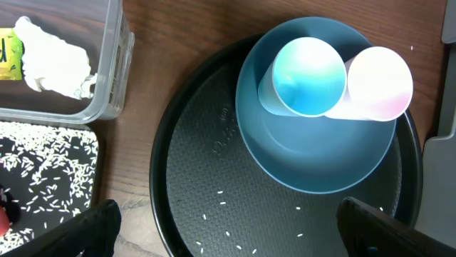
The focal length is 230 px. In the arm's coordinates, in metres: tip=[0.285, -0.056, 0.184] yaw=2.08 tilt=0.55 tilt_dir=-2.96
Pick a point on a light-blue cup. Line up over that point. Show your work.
Light-blue cup: pixel (303, 83)
Where the gripper would land: (197, 166)
Offset right in the image ~ 0.117 m
Offset up in the image ~ 0.099 m
Image right, in the arm's axes = (cos(yaw), sin(yaw)) = (cos(2.08), sin(2.08)) = (-0.487, 0.873)
Image up, in the arm's axes = (-sin(yaw), cos(yaw)) = (-0.873, -0.487)
Move = offset right * image right + offset up * image up = 0.117 * (-0.487, 0.873) + 0.099 * (-0.873, -0.487) = (-0.143, 0.054) m
Goal = tip + move = (0.285, -0.056) + (-0.143, 0.054) = (0.142, -0.002) m
Distance to move = sqrt((-0.143)**2 + 0.054**2) = 0.153 m
Lined up before the move (within 0.02 m)? 0.153 >= 0.02, so no
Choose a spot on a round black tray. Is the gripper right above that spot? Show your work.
Round black tray: pixel (203, 164)
Where the gripper would land: (197, 166)
Offset right in the image ~ 0.006 m
Offset up in the image ~ 0.002 m
Image right, in the arm's axes = (cos(yaw), sin(yaw)) = (cos(2.08), sin(2.08)) = (-0.487, 0.873)
Image up, in the arm's axes = (-sin(yaw), cos(yaw)) = (-0.873, -0.487)
Move = offset right * image right + offset up * image up = 0.006 * (-0.487, 0.873) + 0.002 * (-0.873, -0.487) = (-0.005, 0.004) m
Goal = tip + move = (0.285, -0.056) + (-0.005, 0.004) = (0.280, -0.052) m
Distance to move = sqrt((-0.005)**2 + 0.004**2) = 0.006 m
Lined up (within 0.02 m)? 0.006 < 0.02, so yes
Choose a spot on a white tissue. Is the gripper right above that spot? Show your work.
White tissue: pixel (55, 67)
Where the gripper would land: (197, 166)
Offset right in the image ~ -0.148 m
Offset up in the image ~ 0.103 m
Image right, in the arm's axes = (cos(yaw), sin(yaw)) = (cos(2.08), sin(2.08)) = (-0.487, 0.873)
Image up, in the arm's axes = (-sin(yaw), cos(yaw)) = (-0.873, -0.487)
Move = offset right * image right + offset up * image up = -0.148 * (-0.487, 0.873) + 0.103 * (-0.873, -0.487) = (-0.018, -0.179) m
Goal = tip + move = (0.285, -0.056) + (-0.018, -0.179) = (0.267, -0.235) m
Distance to move = sqrt((-0.018)**2 + (-0.179)**2) = 0.180 m
Lined up (within 0.02 m)? 0.180 >= 0.02, so no
